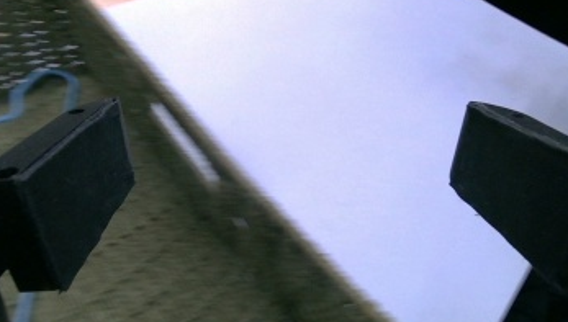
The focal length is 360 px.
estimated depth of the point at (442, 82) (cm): 45.1
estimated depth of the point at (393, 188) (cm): 33.6
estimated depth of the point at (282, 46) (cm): 42.7
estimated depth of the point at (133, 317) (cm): 22.8
